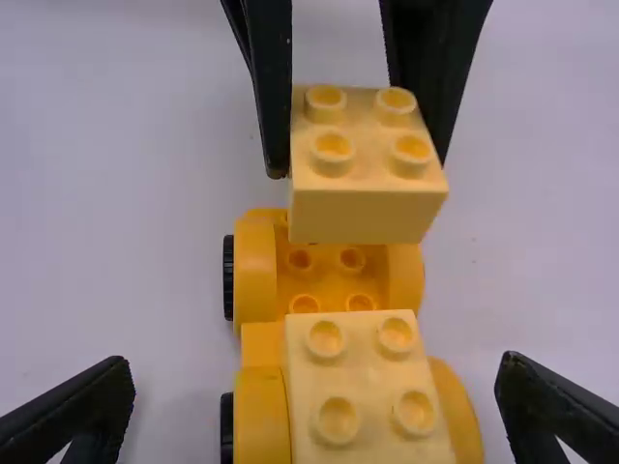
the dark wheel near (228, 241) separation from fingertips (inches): 2
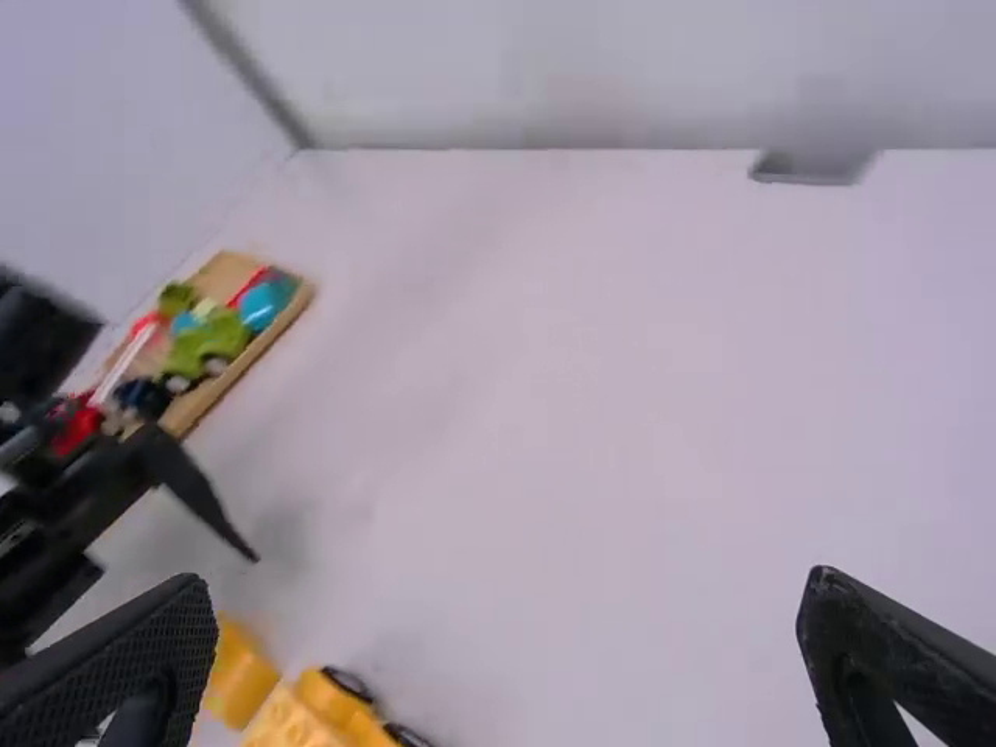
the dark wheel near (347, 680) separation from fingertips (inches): 9
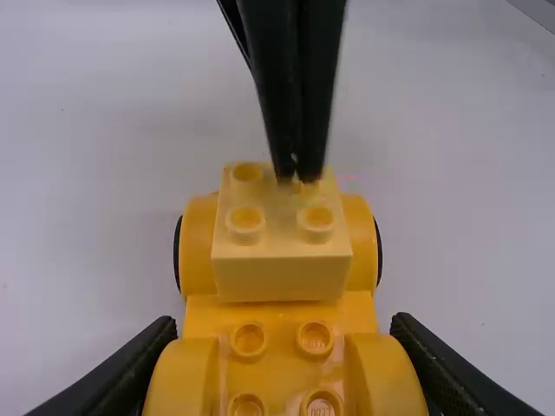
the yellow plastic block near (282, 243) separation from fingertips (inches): 1
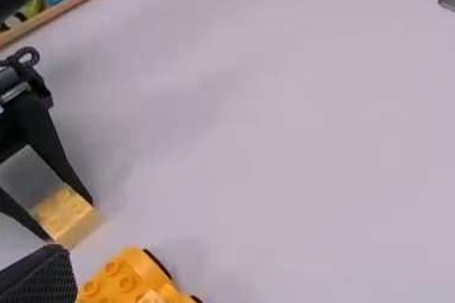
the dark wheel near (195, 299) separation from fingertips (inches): 8
